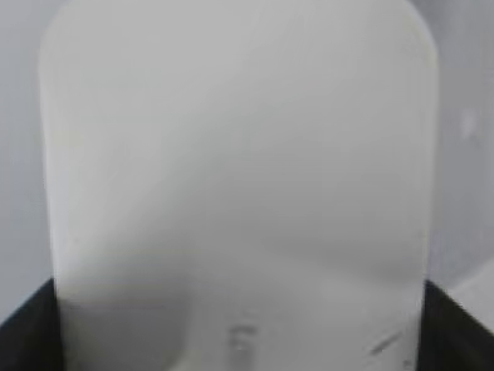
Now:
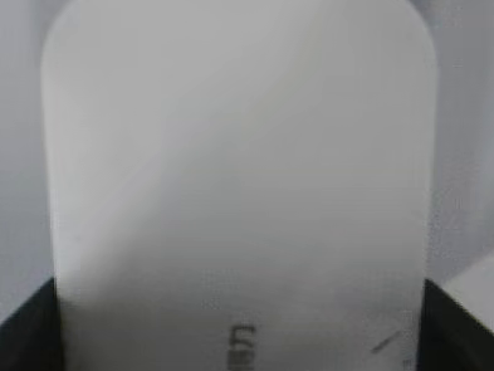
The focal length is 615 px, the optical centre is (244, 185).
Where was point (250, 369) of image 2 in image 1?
moved
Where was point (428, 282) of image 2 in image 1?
on the gripper
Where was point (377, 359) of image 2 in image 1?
moved
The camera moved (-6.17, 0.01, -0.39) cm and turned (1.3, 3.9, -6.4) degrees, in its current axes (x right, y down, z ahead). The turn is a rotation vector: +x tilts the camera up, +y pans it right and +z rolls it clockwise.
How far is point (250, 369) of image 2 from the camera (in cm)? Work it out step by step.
In image 1: it moved, so can't triangulate
Depth by eye ~ 10.6 cm
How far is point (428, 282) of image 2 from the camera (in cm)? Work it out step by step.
In image 1: it moves with the camera, so can't triangulate
Depth by eye ~ 11.0 cm
